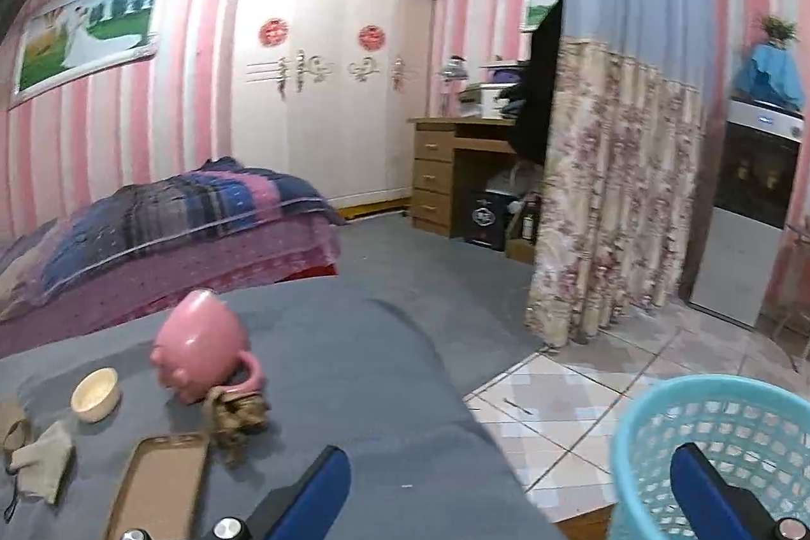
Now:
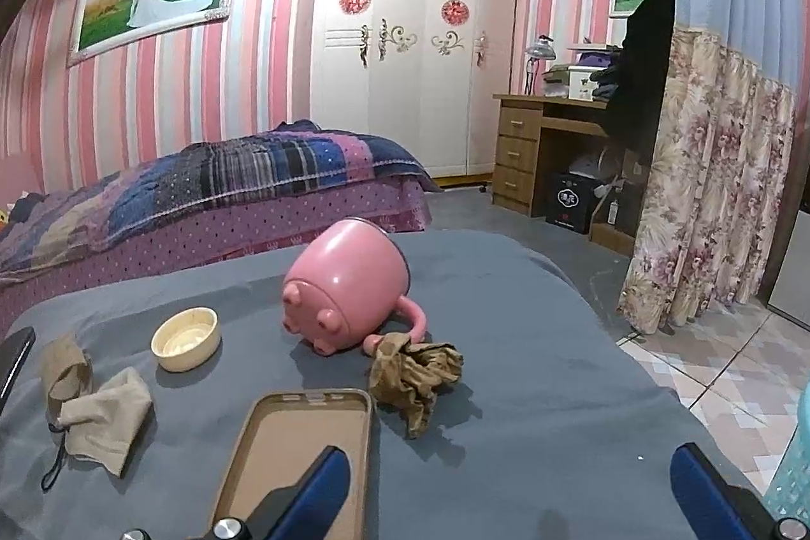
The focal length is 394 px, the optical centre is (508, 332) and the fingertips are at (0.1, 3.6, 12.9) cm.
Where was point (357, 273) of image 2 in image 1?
[200, 337]
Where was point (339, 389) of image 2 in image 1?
[189, 432]
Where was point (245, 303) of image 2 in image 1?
[139, 360]
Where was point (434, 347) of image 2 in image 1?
[245, 397]
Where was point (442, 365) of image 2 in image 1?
[249, 410]
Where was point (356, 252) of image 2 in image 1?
[199, 318]
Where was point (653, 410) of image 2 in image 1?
[430, 441]
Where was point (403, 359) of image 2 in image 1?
[215, 408]
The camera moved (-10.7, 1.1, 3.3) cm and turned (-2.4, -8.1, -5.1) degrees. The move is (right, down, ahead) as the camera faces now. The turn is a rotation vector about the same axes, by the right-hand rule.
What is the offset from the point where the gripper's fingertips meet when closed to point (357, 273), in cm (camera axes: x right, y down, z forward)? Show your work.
In image 1: (200, 337)
Lens distortion: too large to triangulate
Depth ≈ 23.2 cm
Right of the camera ≈ -9.5 cm
Down from the camera ≈ -3.7 cm
Offset = (right, down, depth) − fingertips = (-9.5, -3.7, 23.2) − (0.1, 3.6, 12.9) = (-9.6, -7.3, 10.3) cm
Between the fingers? no
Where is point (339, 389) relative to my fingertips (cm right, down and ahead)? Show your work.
In image 1: (189, 432)
Lens distortion: too large to triangulate
Depth ≈ 20.5 cm
Right of the camera ≈ -9.4 cm
Down from the camera ≈ 3.2 cm
Offset = (right, down, depth) − fingertips = (-9.4, 3.2, 20.5) − (0.1, 3.6, 12.9) = (-9.5, -0.4, 7.6) cm
Between the fingers? no
